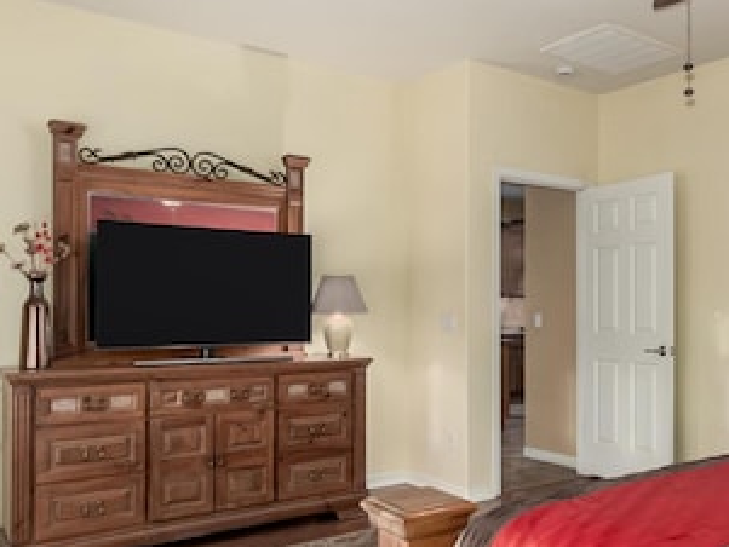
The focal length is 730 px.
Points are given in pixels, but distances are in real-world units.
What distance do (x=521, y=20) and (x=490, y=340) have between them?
73.4 inches

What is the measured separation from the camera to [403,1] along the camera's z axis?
3.77m

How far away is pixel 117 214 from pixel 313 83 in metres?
1.48

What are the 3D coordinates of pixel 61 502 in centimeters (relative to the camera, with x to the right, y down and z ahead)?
(-131, 103, 351)

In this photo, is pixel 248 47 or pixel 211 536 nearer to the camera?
pixel 211 536

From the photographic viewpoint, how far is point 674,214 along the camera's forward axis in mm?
4431

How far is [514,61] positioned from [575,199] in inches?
52.1

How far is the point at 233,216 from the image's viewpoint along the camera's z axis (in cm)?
446

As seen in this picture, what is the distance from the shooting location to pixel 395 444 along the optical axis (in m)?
4.93

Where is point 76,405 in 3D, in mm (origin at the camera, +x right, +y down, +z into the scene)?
(-1257, 605, 3572)

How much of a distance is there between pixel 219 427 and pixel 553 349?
9.42 feet

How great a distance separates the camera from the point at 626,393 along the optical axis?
4622 mm

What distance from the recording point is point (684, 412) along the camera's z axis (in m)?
4.37

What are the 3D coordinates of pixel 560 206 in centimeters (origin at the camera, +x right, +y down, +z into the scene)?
(157, -53, 567)

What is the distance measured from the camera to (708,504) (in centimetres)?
148

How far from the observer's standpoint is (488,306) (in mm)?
4504

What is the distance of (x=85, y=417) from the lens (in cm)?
358

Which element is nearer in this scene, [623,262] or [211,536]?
[211,536]

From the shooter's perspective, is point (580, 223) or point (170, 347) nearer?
point (170, 347)

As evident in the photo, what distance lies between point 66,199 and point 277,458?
1.68m

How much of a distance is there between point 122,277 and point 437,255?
1846 mm
